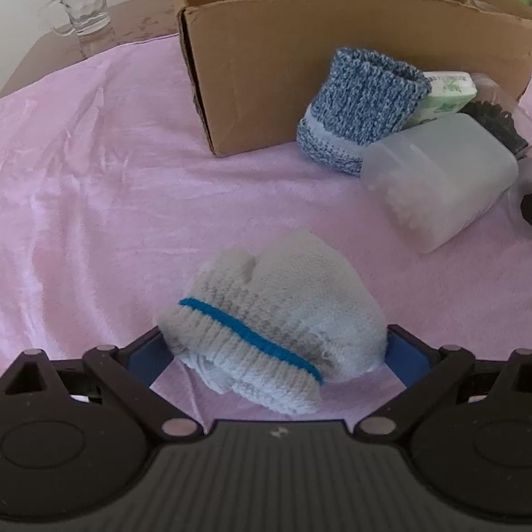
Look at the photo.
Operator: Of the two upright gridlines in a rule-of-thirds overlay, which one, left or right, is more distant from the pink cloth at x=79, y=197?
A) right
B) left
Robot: A
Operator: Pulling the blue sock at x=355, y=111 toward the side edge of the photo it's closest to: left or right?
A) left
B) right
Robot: B
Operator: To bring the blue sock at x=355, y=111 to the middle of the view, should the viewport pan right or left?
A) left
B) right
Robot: B
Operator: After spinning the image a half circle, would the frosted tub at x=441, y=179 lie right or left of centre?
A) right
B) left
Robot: B
